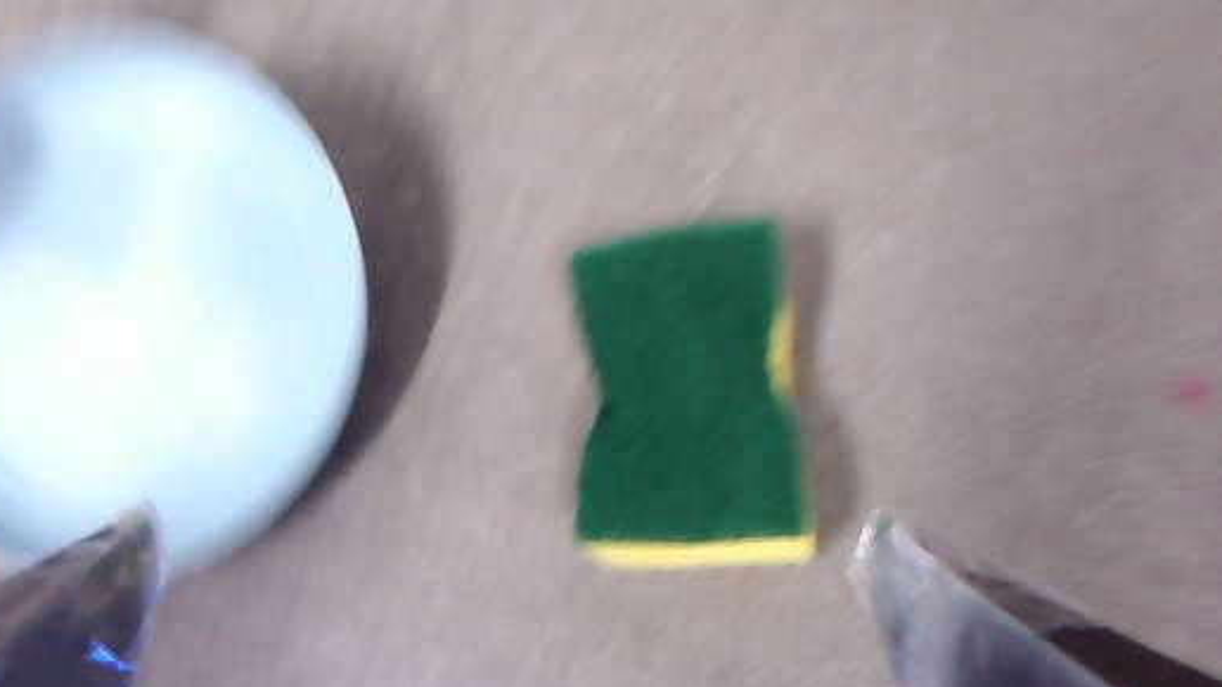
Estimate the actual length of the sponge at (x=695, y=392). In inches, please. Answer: 4.0 in
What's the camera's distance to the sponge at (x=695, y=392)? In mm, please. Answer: 315 mm
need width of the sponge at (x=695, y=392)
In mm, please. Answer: 59 mm
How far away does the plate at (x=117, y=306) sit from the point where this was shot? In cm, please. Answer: 43.3 cm
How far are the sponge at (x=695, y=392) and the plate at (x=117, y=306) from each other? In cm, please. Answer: 24.6 cm
